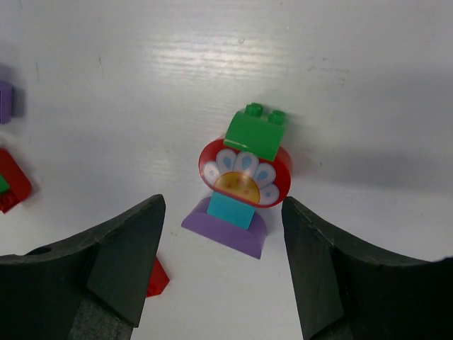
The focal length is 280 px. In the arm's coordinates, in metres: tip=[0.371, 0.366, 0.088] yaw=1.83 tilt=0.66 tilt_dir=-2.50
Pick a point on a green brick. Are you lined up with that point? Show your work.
Green brick: pixel (252, 134)
Spot straight below the gripper: (239, 183)
Offset right in the image ≈ 0.010 m
Offset up in the image ≈ 0.034 m
Image right, in the arm's axes = (cos(yaw), sin(yaw)) = (cos(1.83), sin(1.83)) = (-0.256, 0.967)
Image up, in the arm's axes = (-sin(yaw), cos(yaw)) = (-0.967, -0.256)
Move = offset right * image right + offset up * image up = 0.010 * (-0.256, 0.967) + 0.034 * (-0.967, -0.256) = (-0.035, 0.001) m
Target = tip + move = (0.371, 0.366) + (-0.035, 0.001) = (0.336, 0.367) m
Distance to move = sqrt((-0.035)^2 + 0.001^2) = 0.035 m
Lined up (within 0.02 m)? 0.035 >= 0.02, so no
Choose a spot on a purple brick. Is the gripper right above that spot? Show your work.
Purple brick: pixel (5, 88)
Spot straight below the gripper: (239, 183)
Offset right in the image ≈ -0.211 m
Offset up in the image ≈ 0.062 m
Image right, in the arm's axes = (cos(yaw), sin(yaw)) = (cos(1.83), sin(1.83)) = (-0.256, 0.967)
Image up, in the arm's axes = (-sin(yaw), cos(yaw)) = (-0.967, -0.256)
Move = offset right * image right + offset up * image up = -0.211 * (-0.256, 0.967) + 0.062 * (-0.967, -0.256) = (-0.006, -0.220) m
Target = tip + move = (0.371, 0.366) + (-0.006, -0.220) = (0.365, 0.146) m
Distance to move = sqrt((-0.006)^2 + (-0.220)^2) = 0.220 m
Lined up (within 0.02 m)? 0.220 >= 0.02, so no
